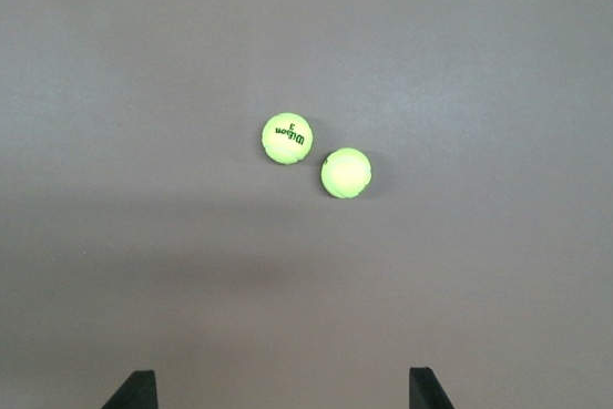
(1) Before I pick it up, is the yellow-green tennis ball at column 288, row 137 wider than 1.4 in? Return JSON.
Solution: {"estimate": true}
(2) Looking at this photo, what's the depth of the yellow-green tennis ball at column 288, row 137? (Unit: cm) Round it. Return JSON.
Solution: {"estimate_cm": 56}
